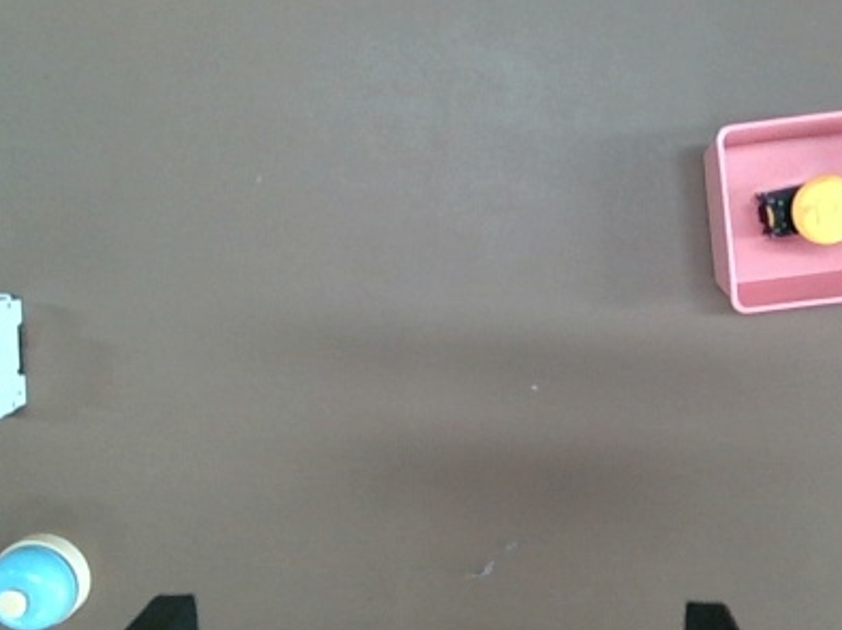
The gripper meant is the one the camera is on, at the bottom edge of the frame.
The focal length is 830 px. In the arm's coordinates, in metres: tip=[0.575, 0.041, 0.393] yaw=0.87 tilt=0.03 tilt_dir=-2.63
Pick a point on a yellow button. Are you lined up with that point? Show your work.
Yellow button: pixel (828, 206)
Where the gripper would land: (495, 346)
Offset right in the picture ≈ 0.190 m
Offset up in the picture ≈ 0.090 m
Picture right, in the arm's axes = (cos(yaw), sin(yaw)) = (cos(0.87), sin(0.87)) = (0.645, 0.764)
Picture up, in the arm's axes = (-sin(yaw), cos(yaw)) = (-0.764, 0.645)
Move = offset right × picture right + offset up × picture up = 0.190 × (0.645, 0.764) + 0.090 × (-0.764, 0.645) = (0.054, 0.203) m
Goal = tip + move = (0.575, 0.041) + (0.054, 0.203) = (0.629, 0.244) m
Distance to move = √(0.054² + 0.203²) = 0.210 m
Lined up (within 0.02 m)? 0.210 ≥ 0.02, so no
